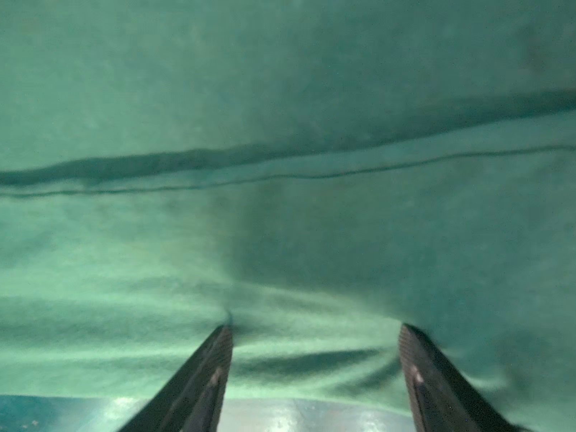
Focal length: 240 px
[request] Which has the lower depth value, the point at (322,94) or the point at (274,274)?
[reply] the point at (322,94)
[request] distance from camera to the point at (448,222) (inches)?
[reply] ~2.8 inches
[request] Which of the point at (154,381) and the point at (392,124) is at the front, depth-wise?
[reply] the point at (392,124)
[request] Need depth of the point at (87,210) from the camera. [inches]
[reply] ~3.1 inches
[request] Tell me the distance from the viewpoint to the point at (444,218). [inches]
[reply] ~2.8 inches
